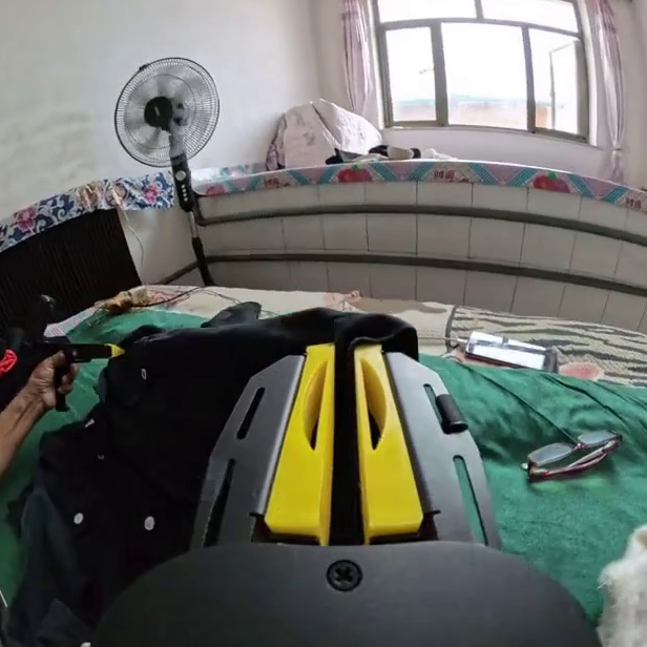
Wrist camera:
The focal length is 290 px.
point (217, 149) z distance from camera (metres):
1.820
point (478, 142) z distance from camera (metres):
2.347
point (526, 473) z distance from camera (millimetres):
297
